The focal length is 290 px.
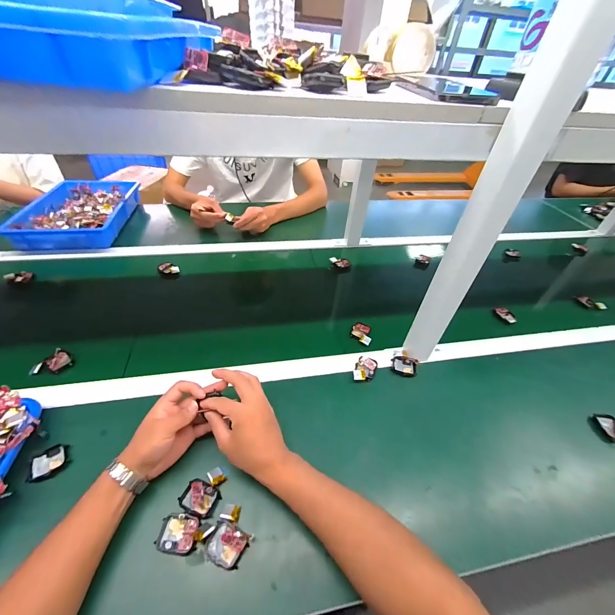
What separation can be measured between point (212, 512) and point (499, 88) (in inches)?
25.97

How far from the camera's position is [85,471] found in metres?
0.42

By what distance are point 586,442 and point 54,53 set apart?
0.80 m

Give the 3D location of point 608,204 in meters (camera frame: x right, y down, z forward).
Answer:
(1.127, -0.385, 1.083)

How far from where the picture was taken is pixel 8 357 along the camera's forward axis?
0.76m

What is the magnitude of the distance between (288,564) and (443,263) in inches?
17.75

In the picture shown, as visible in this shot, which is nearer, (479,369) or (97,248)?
(479,369)

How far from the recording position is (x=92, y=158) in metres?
2.16

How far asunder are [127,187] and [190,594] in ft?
3.54

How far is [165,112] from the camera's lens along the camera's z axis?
0.27m

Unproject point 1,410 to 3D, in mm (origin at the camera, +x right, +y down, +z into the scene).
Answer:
(-436, 147, 412)

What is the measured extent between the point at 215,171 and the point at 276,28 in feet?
2.13

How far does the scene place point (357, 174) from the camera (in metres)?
0.74

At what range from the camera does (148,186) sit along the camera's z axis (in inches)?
83.88

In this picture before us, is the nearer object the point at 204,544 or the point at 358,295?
the point at 204,544

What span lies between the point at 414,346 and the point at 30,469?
608 millimetres

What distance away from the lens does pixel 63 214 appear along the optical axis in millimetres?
813

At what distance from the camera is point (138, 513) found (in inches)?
14.06

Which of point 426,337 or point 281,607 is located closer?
point 281,607

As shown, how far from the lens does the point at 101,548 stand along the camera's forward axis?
32.2 centimetres

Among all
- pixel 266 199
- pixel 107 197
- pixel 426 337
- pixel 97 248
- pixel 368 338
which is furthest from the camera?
pixel 266 199

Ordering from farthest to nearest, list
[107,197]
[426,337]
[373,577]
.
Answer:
[107,197] → [426,337] → [373,577]

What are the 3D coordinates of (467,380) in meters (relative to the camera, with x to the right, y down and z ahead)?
(0.312, 0.142, 0.566)
